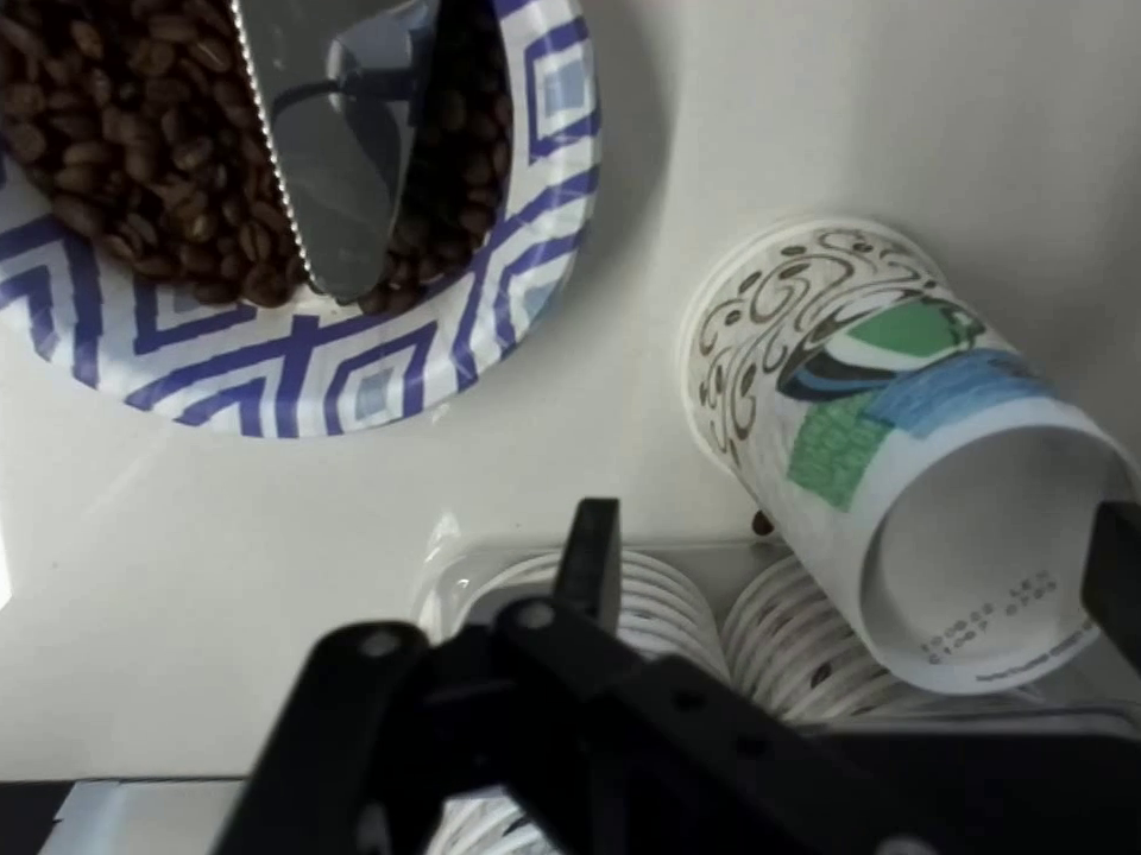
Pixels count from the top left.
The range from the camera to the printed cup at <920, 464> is 154mm.
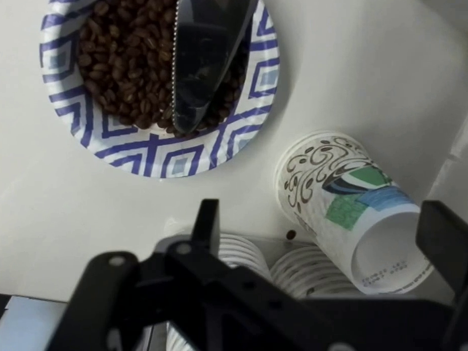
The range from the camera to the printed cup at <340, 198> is 235mm.
